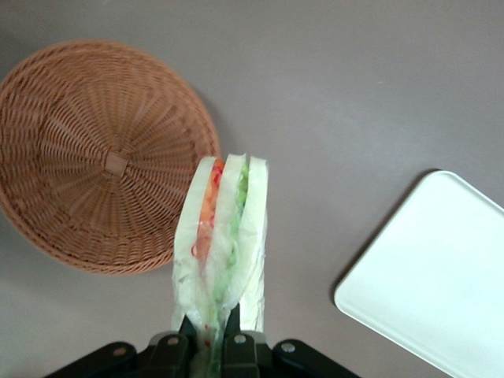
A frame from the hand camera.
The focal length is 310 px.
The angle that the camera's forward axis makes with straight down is 13 degrees.
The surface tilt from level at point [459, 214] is 1 degree.
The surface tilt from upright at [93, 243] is 31 degrees.
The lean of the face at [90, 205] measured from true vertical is 89 degrees.
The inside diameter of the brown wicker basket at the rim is 27 cm.
